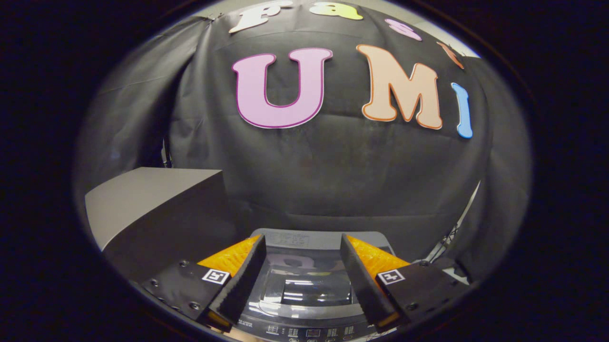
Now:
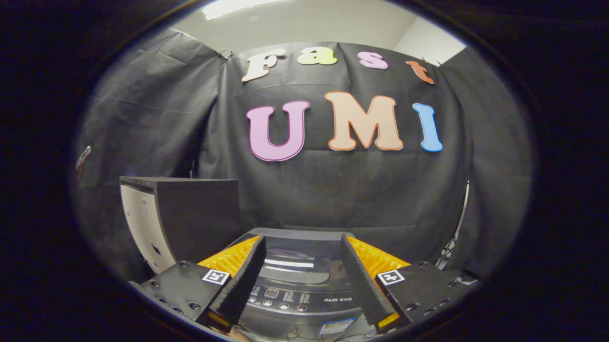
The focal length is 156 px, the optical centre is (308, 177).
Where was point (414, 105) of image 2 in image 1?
[452, 84]
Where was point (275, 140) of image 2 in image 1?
[277, 98]
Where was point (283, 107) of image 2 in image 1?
[291, 55]
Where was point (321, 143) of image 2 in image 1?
[348, 106]
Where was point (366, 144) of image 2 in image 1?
[407, 117]
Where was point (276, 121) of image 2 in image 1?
[278, 72]
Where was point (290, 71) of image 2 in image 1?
[300, 18]
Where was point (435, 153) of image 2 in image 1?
[465, 140]
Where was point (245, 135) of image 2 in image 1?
[231, 93]
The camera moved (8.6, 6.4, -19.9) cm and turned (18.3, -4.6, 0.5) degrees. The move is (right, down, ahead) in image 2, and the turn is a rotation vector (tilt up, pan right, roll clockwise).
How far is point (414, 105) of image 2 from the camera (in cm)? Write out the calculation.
Match in image 1: (452, 84)
Lens distortion: too large to triangulate
Estimated depth ~ 55.5 cm
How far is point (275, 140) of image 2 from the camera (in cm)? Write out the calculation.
Match in image 1: (277, 98)
Lens distortion: too large to triangulate
Estimated depth ~ 64.6 cm
